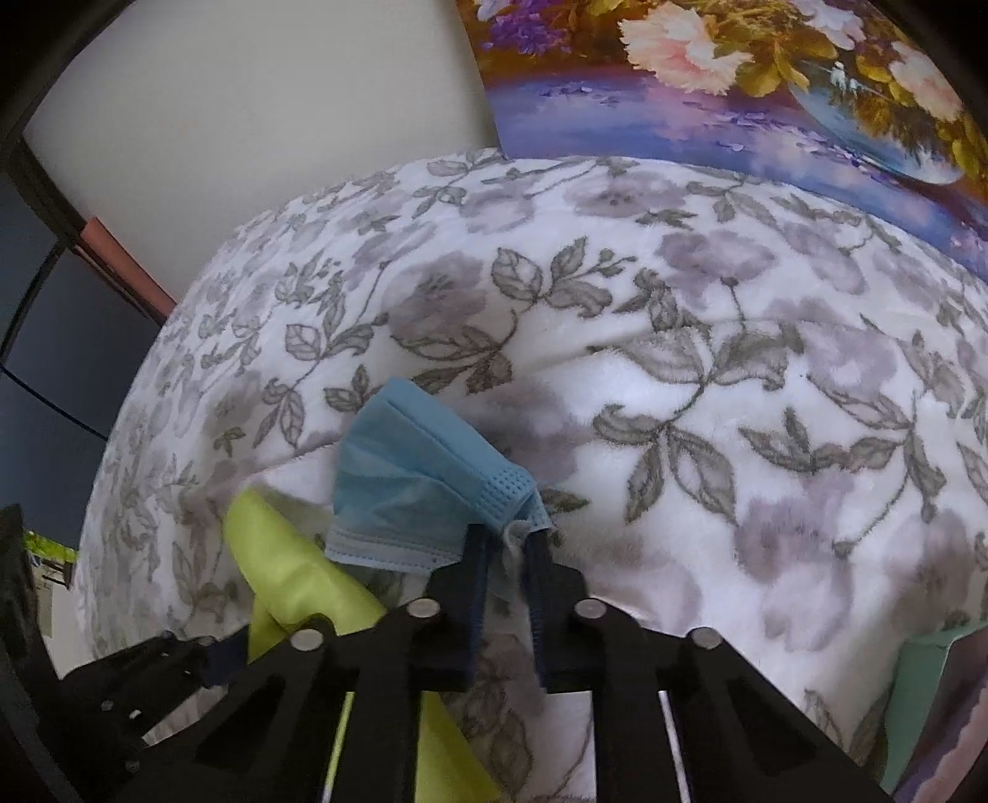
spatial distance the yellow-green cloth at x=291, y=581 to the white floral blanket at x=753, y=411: 19.2 cm.
